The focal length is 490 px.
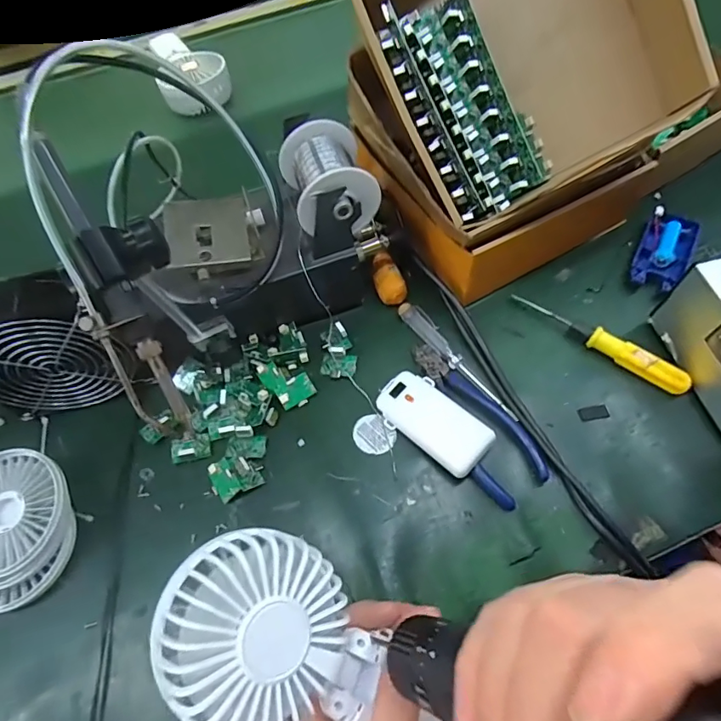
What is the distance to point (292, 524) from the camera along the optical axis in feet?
1.20

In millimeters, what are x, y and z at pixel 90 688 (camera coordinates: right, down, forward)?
(-179, 217, 324)

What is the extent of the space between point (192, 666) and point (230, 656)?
1.7 cm

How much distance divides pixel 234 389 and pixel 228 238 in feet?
0.41

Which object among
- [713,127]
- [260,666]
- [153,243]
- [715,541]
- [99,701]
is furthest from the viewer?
[715,541]

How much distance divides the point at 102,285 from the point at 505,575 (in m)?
0.32

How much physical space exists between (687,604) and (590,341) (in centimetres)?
33.7

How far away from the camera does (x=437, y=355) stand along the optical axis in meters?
0.42

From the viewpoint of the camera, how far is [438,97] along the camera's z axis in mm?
369

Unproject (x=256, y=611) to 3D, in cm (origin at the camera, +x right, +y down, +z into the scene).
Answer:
(-4.6, 11.0, 21.5)

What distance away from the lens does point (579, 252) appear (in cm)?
48.4

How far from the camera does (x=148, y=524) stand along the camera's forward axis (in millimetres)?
377

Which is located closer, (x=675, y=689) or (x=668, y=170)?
(x=675, y=689)

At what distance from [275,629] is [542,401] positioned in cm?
27.5

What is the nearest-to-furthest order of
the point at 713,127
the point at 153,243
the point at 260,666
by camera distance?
the point at 260,666
the point at 153,243
the point at 713,127

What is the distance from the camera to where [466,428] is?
376mm

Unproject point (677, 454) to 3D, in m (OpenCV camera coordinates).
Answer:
(0.244, 0.072, 0.377)

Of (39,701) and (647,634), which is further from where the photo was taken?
(39,701)

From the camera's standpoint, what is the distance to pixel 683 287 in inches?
14.97

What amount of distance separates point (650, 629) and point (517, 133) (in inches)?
14.43

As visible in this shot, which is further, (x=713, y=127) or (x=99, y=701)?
(x=713, y=127)

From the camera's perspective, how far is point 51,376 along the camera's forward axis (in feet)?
1.25

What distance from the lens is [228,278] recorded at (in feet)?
1.33
